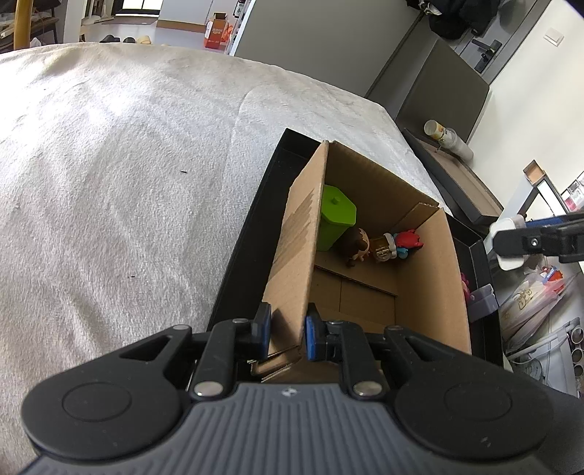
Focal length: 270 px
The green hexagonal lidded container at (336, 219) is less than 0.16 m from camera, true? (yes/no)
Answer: No
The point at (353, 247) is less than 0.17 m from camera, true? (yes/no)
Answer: No
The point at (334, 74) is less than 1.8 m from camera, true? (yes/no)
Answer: Yes
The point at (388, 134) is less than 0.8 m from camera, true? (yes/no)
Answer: Yes
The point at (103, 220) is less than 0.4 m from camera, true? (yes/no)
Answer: Yes
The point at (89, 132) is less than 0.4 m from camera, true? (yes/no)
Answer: Yes
